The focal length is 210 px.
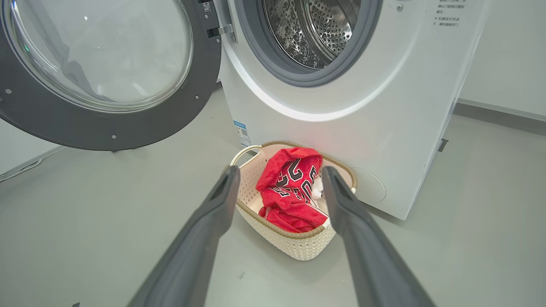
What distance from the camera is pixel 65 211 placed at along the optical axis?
27.87 inches

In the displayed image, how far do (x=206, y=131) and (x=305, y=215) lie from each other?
0.75m

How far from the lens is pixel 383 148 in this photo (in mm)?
412

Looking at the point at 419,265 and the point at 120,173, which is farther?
the point at 120,173

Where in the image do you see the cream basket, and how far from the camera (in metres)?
[298, 247], 0.408 metres

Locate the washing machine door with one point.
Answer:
[98, 72]

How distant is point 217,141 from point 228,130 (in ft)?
0.32

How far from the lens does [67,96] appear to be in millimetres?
262

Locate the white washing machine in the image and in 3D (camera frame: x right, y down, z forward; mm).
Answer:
[383,106], at (197, -113, 363)

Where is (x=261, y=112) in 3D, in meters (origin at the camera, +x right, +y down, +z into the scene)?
(-0.027, -0.160, 0.573)

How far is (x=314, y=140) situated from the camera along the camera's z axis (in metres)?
0.51

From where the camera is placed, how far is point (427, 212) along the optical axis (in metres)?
0.52

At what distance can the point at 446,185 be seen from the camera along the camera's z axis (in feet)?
1.88

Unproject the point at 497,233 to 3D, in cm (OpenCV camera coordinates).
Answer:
(51.5, 14.2, 44.7)

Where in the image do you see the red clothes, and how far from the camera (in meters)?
(292,192), 0.492 meters

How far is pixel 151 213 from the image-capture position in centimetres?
66.0

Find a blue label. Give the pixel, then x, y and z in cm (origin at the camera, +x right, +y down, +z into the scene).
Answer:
[242, 132], at (-9.4, -12.4, 68.7)

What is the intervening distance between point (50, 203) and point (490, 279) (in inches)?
52.05

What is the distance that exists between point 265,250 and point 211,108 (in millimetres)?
981

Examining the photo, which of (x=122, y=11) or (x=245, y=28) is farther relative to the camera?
(x=245, y=28)

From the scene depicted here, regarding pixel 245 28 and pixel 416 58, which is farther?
pixel 245 28

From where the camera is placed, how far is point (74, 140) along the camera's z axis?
27.6cm
